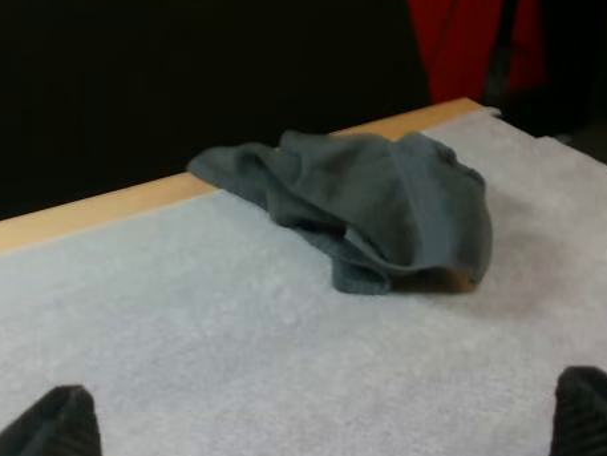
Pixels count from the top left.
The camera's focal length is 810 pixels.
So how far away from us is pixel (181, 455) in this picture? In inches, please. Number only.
20.2
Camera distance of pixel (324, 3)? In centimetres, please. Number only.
119.2
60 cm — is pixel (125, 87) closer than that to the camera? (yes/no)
no
